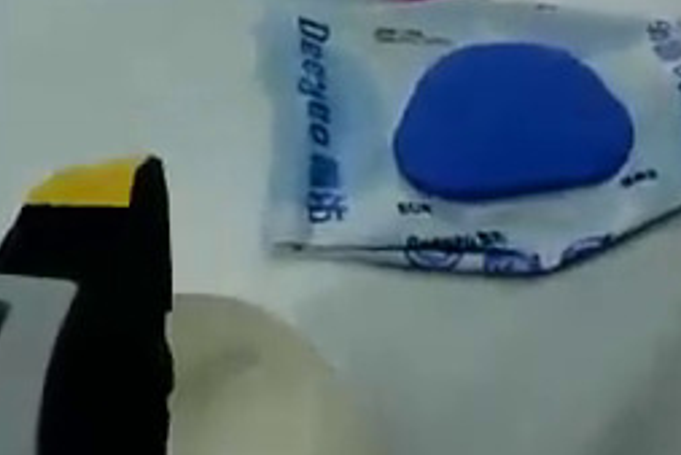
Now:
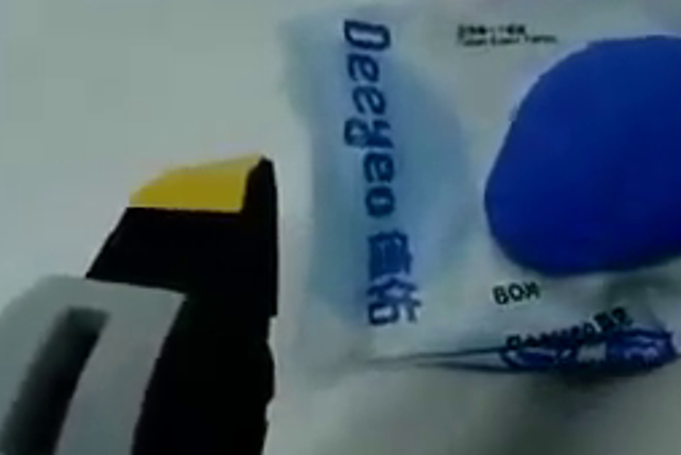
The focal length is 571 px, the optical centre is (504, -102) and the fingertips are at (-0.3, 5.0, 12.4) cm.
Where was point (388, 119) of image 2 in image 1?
[326, 84]
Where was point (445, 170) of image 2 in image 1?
[366, 121]
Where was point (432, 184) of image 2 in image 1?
[356, 129]
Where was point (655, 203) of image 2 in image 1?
[521, 153]
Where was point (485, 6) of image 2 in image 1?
[396, 17]
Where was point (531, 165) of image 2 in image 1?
[428, 122]
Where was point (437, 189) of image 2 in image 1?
[360, 133]
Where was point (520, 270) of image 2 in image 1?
[418, 193]
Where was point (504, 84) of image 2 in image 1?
[408, 68]
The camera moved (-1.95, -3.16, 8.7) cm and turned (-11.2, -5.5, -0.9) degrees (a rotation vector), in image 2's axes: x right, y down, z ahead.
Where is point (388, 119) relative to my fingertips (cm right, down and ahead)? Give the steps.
Match in image 1: (326, 84)
Lens distortion: noticeable, but triangulation still works here
Corrected for the turn = (326, 84) rotated by (11.2, 5.5, 0.9) degrees = (389, -39)
Disparity in y = -39 - 119 = -158 px
Pixels from centre = -39 - (-102) = 63 px
Depth = (focal length * move down - pixels from centre * move ahead) / disparity = (571 * (-3.16) - 63 * 8.7) / (-158) = (-1804.36 - 548.1) / (-158) = -2352.46 / (-158) = 14.9 cm
Right of the camera: about -3.3 cm
Down from the camera: about 6.2 cm
Offset = (right, down, depth) - fingertips = (-3.3, 6.2, 14.9) - (-0.3, 5.0, 12.4) = (-3.0, 1.2, 2.5) cm
Would closing now pinch that exact spot? no
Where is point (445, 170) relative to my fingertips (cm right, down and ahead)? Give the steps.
Match in image 1: (366, 121)
Lens distortion: noticeable, but triangulation still works here
Corrected for the turn = (366, 121) rotated by (11.2, 5.5, 0.9) degrees = (426, -4)
Disparity in y = -4 - 170 = -174 px
Pixels from centre = -4 - (-102) = 98 px
Depth = (focal length * move down - pixels from centre * move ahead) / disparity = (571 * (-3.16) - 98 * 8.7) / (-174) = (-1804.36 - 852.6) / (-174) = -2656.96 / (-174) = 15.3 cm
Right of the camera: about -1.7 cm
Down from the camera: about 8.0 cm
Offset = (right, down, depth) - fingertips = (-1.7, 8.0, 15.3) - (-0.3, 5.0, 12.4) = (-1.4, 3.0, 2.9) cm
Would closing now pinch that exact spot? no
